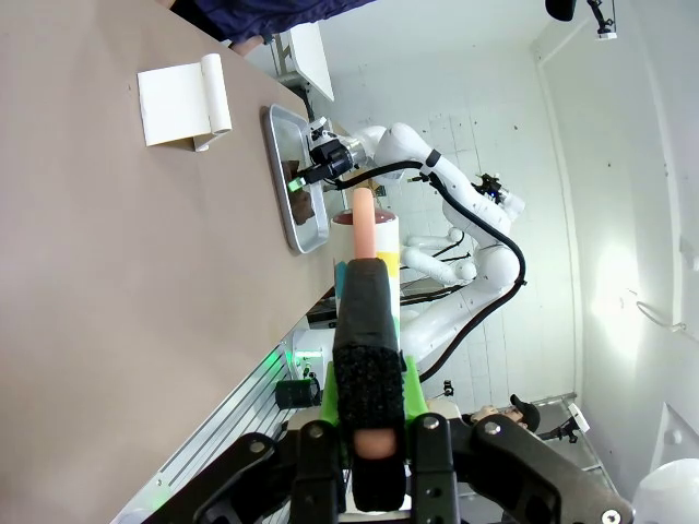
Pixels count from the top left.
Give the depth of the point at (400, 145) relative to the camera. I need it in meters.
about 0.878 metres

Camera-to-point at (672, 352) range (meters)?
about 2.023 metres

Can you tell how far the point at (210, 268) is from the camera (meters)?
about 0.546 metres

